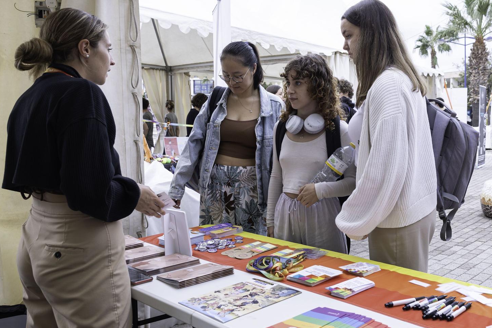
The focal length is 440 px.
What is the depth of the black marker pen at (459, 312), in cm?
130.6
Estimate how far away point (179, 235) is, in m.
1.992
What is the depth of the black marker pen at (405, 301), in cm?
138.6
